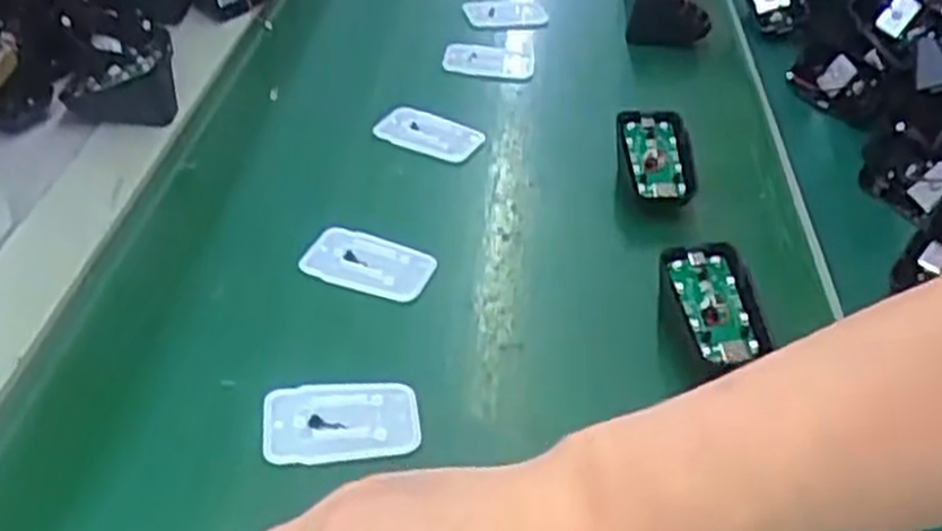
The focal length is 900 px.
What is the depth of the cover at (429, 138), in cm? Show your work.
Edges: (380, 118), (476, 150)
Physical size: about 6.8 cm
Size in pixels = sqrt((476 - 380)^2 + (150 - 118)^2) = 101 px
Depth = focal length * physical size / size in pixels = 900 * 6.8 / 101 = 60.6 cm
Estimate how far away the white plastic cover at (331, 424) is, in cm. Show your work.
Edges: (262, 426), (420, 421)
Physical size: about 7.2 cm
Size in pixels = sqrt((420 - 262)^2 + (426 - 421)^2) = 158 px
Depth = focal length * physical size / size in pixels = 900 * 7.2 / 158 = 41.0 cm
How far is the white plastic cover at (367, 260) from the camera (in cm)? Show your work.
Edges: (309, 247), (429, 281)
Physical size: about 6.9 cm
Size in pixels = sqrt((429 - 309)^2 + (281 - 247)^2) = 125 px
Depth = focal length * physical size / size in pixels = 900 * 6.9 / 125 = 49.7 cm
